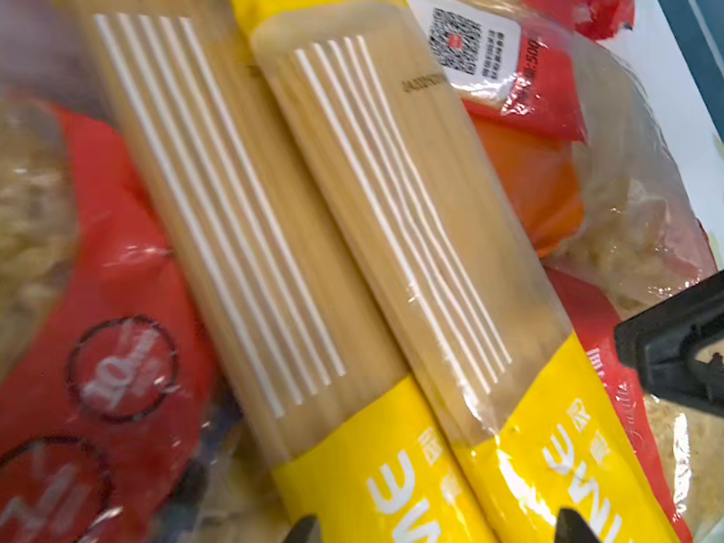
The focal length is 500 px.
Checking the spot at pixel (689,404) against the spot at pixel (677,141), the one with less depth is the spot at pixel (689,404).
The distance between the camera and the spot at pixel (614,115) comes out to 249 mm.
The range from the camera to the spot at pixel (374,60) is 154 mm.
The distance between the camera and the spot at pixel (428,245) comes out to 143 mm.
